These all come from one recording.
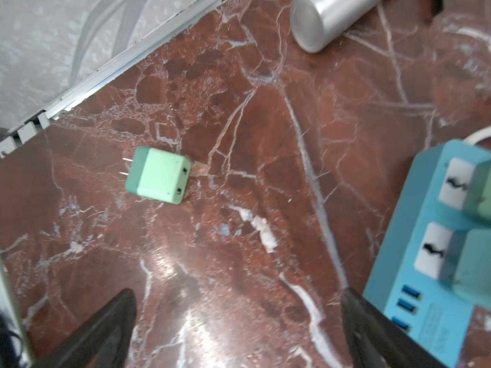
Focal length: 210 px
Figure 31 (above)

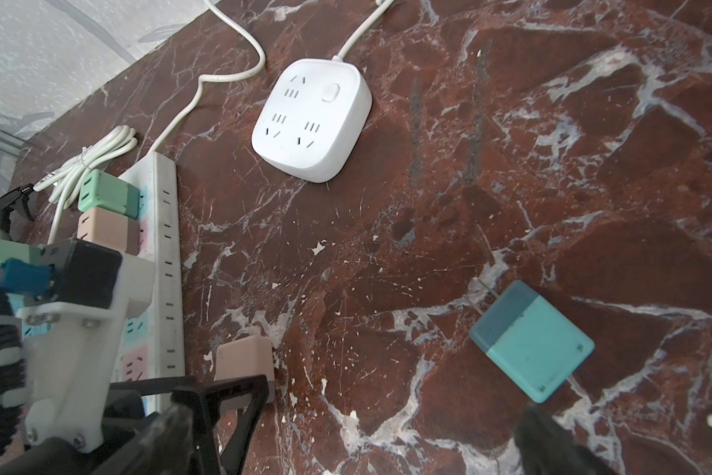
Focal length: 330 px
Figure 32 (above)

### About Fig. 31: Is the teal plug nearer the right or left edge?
left

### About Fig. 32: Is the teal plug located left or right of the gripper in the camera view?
right

